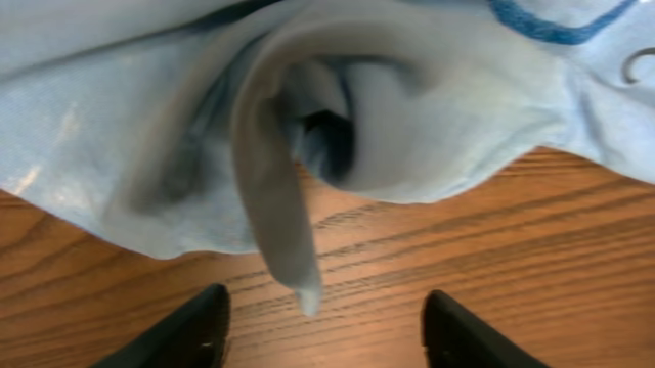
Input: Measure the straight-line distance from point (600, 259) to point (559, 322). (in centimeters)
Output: 4.2 cm
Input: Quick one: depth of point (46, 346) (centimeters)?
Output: 15.4 cm
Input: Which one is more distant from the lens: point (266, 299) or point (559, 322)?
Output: point (559, 322)
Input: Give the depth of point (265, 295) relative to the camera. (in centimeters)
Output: 15.5 cm
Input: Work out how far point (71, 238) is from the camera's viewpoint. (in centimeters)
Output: 13.5 cm
